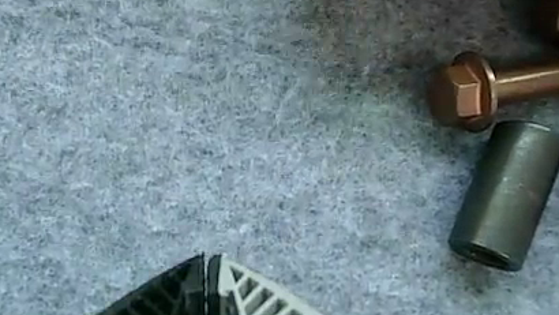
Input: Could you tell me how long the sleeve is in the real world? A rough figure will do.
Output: 34 mm.
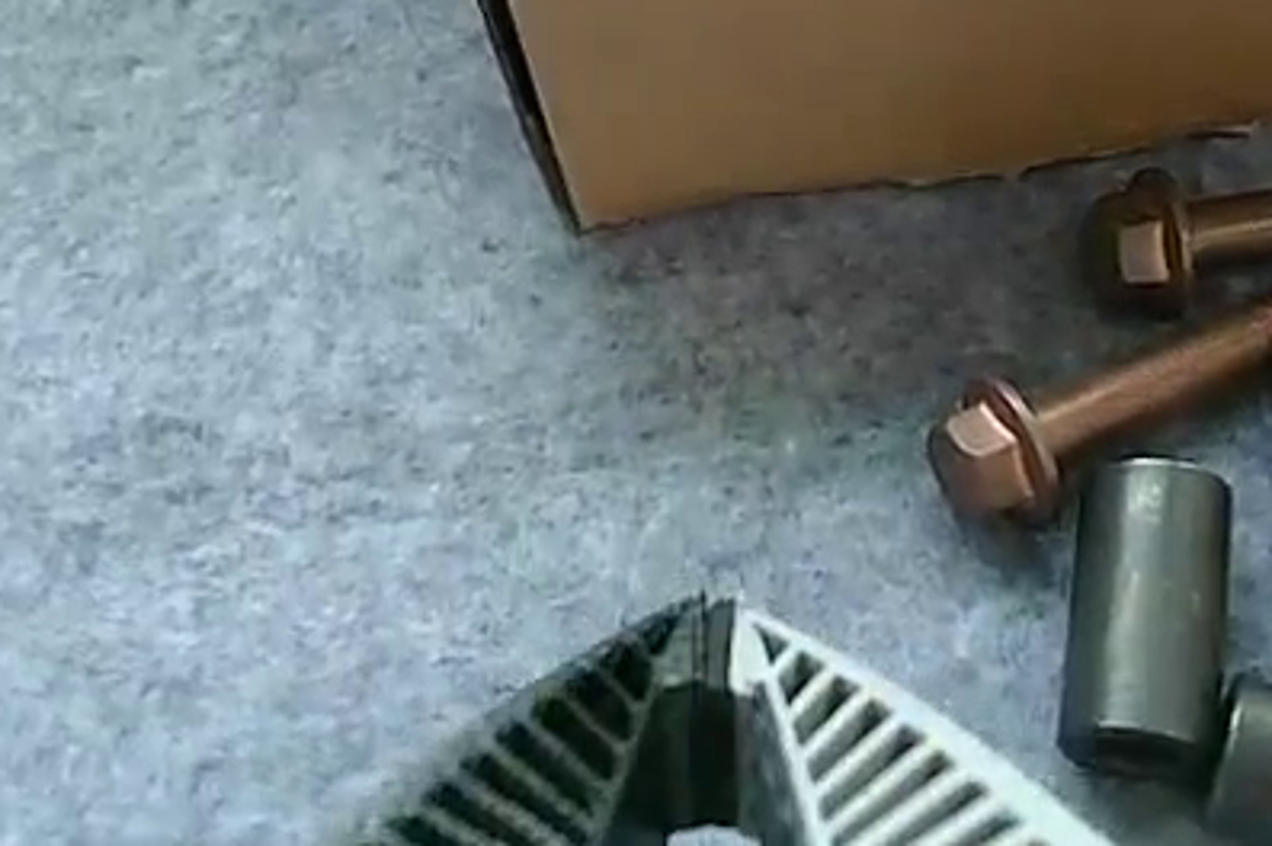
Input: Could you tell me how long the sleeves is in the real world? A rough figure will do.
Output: 35 mm.
